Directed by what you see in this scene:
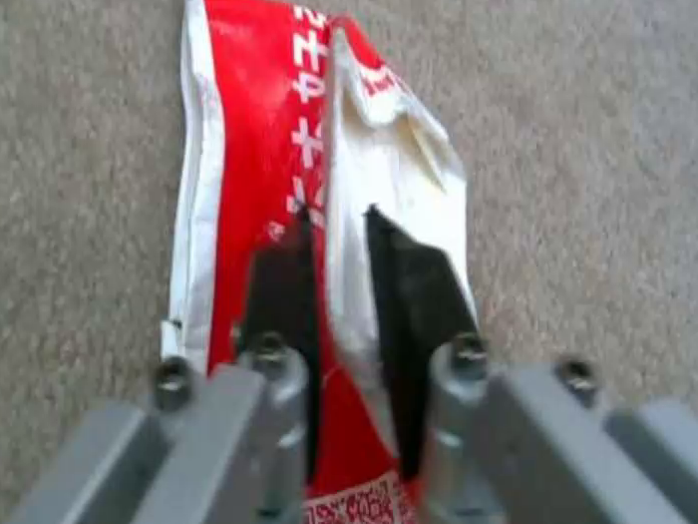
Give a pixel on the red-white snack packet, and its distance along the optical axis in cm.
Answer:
(256, 142), 14.9 cm

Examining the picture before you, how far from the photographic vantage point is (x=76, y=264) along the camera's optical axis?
0.406 feet

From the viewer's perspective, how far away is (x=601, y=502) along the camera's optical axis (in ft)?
0.199

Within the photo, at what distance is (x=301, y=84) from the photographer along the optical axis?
159 millimetres

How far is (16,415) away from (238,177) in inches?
2.95

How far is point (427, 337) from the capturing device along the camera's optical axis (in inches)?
3.71

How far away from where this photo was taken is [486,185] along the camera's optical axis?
207 millimetres

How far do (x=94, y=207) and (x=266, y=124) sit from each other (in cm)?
5.5

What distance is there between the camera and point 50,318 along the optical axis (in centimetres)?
11.7

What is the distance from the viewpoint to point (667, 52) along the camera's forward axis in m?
0.330

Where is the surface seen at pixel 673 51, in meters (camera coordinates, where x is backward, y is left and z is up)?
(-0.334, -0.209, 0.103)

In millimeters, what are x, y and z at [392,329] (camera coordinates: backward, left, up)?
(-104, -9, -11)

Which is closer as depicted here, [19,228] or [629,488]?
[629,488]

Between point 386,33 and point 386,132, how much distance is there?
0.067 metres

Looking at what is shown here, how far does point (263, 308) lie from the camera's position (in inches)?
3.82

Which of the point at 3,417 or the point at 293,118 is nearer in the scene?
the point at 3,417

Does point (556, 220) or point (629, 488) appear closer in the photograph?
point (629, 488)

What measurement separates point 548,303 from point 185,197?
141mm
